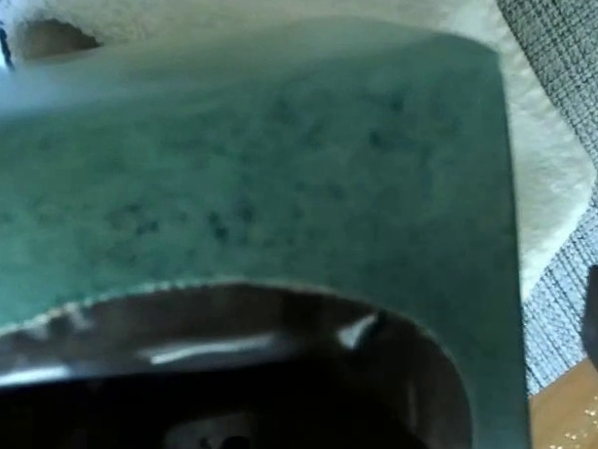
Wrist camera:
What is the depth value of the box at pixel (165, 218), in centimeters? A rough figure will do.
9
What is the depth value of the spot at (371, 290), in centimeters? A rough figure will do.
10
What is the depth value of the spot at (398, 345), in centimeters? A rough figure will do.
10
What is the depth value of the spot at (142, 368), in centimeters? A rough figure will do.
10
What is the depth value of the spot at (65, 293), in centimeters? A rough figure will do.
9
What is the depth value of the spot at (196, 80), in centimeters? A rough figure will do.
9
